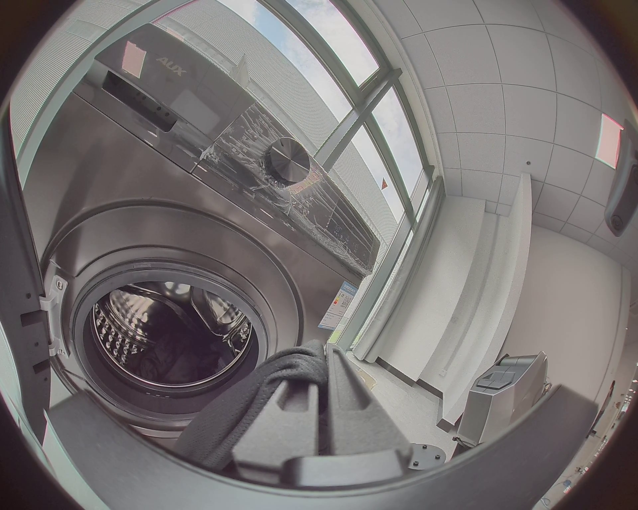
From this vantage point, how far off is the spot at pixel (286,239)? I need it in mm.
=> 239
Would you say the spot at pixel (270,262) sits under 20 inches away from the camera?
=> Yep
